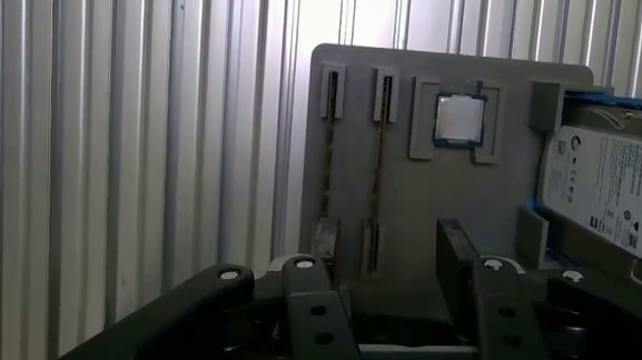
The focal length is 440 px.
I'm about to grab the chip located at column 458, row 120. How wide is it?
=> About 3 centimeters
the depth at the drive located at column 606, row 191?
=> About 24 centimeters
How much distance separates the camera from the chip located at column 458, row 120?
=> About 30 centimeters
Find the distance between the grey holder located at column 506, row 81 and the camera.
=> About 31 centimeters
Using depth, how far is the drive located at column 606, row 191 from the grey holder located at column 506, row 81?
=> About 10 centimeters
